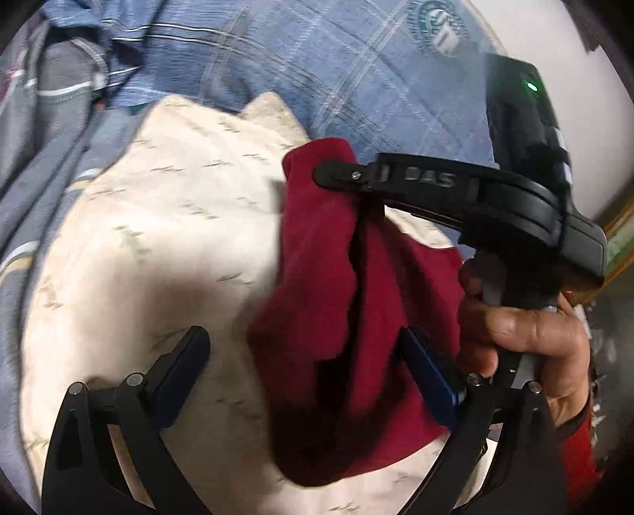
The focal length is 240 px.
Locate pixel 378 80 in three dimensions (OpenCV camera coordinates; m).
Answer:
(0.099, -0.242, 0.254)

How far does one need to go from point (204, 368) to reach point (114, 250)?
82 millimetres

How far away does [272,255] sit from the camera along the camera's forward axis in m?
0.176

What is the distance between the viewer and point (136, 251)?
116 mm

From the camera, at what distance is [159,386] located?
6.7 cm

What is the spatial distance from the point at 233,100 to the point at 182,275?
0.224 metres

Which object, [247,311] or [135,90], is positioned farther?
[135,90]

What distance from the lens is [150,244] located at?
0.123 metres

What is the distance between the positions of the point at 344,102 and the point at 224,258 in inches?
9.87

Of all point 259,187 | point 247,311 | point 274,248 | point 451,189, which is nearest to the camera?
point 451,189

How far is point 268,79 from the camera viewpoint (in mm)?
226

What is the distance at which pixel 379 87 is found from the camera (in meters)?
0.260

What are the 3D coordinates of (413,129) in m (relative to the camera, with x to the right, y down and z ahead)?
(0.164, -0.198, 0.306)

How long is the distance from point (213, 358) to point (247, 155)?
0.196m

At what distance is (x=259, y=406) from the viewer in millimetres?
115

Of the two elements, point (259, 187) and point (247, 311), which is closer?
point (247, 311)

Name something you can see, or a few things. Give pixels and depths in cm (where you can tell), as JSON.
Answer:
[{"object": "blue plaid bedcover", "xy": [337, 71], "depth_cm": 23.7}, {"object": "dark red garment", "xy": [357, 324]}, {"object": "cream leaf-print cloth", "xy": [165, 246], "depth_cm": 12.9}]

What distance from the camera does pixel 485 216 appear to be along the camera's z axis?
0.251 ft
